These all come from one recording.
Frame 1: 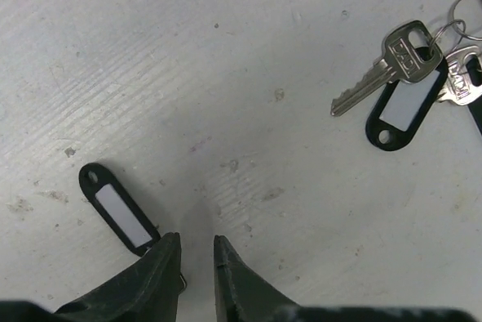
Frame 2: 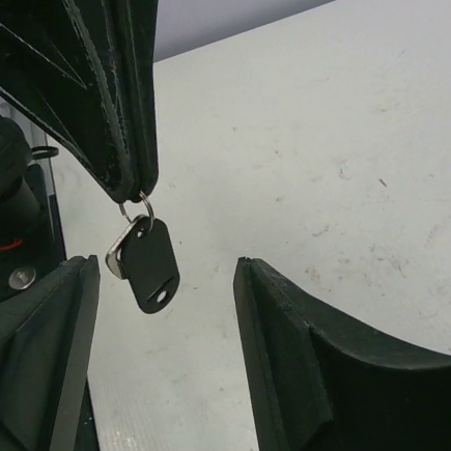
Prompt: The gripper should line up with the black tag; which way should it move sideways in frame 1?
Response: Right.

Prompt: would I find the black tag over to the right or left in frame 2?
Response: Left.

